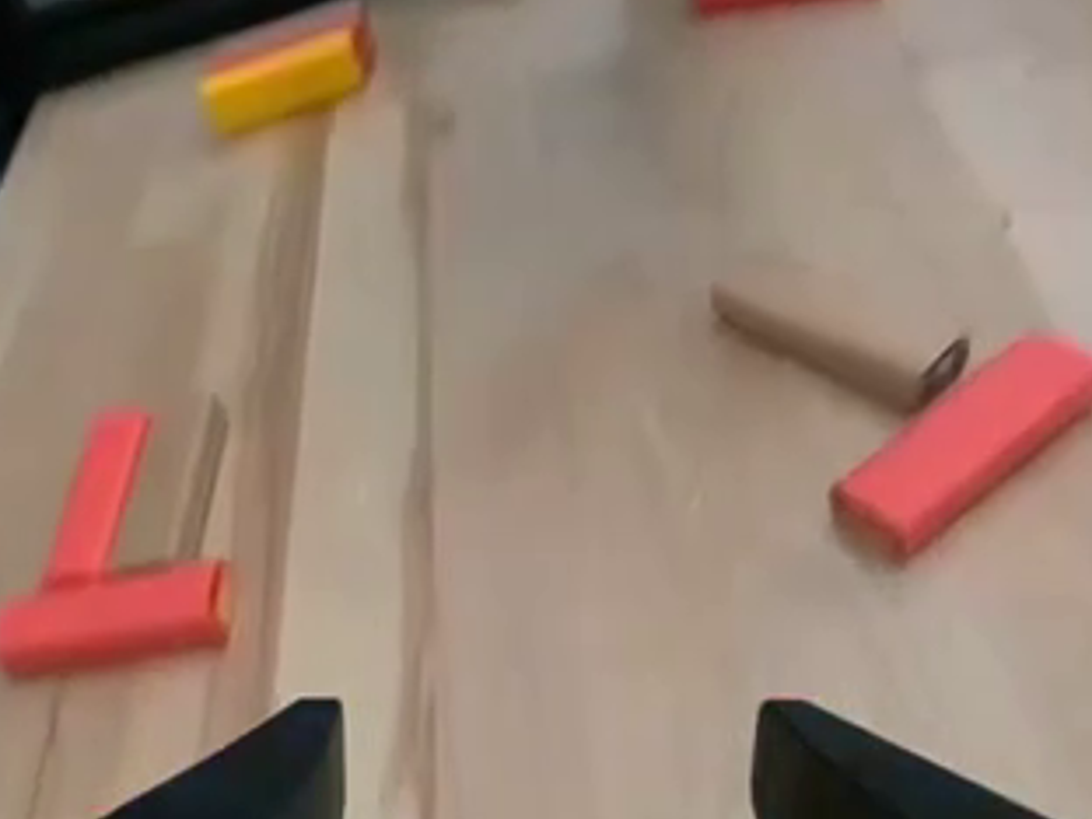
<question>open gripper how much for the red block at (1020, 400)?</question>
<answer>Roughly 2.6 centimetres</answer>
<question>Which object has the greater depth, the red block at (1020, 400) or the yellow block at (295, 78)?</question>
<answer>The yellow block</answer>
